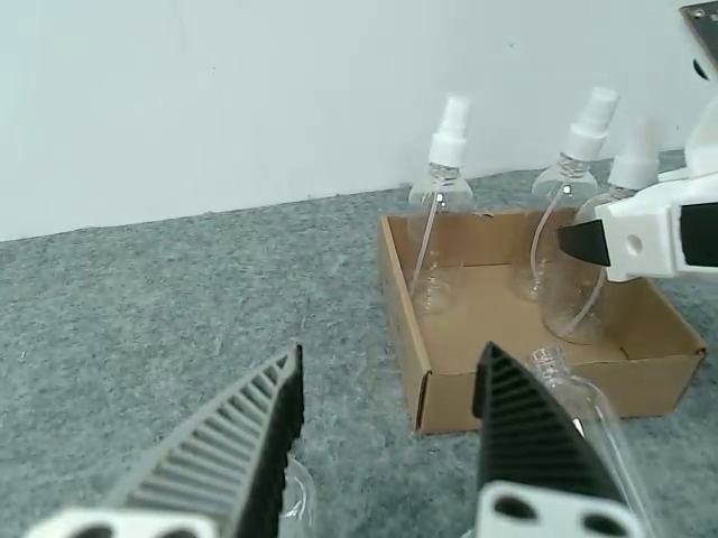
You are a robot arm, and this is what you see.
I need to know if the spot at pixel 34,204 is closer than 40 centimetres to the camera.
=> nope
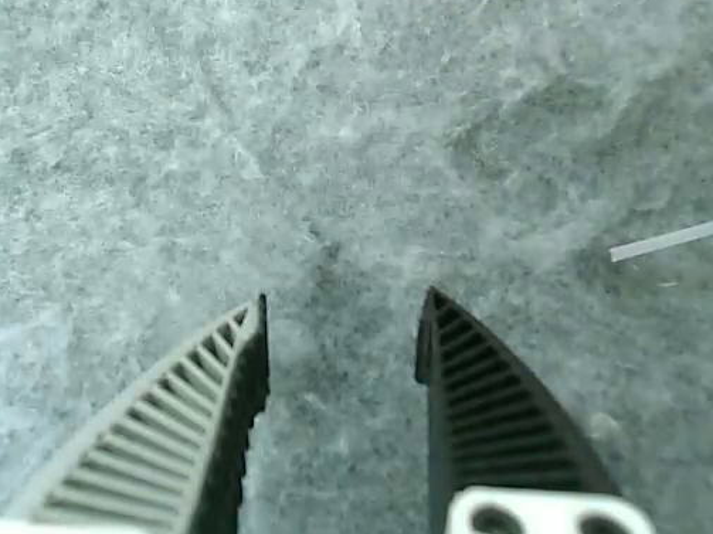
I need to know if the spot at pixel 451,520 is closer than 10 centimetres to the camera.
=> yep
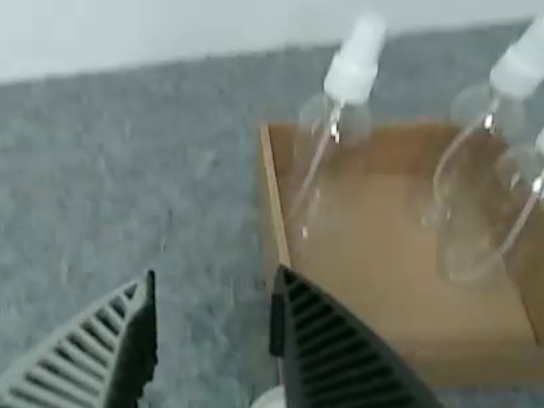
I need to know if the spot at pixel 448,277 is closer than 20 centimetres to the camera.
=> nope
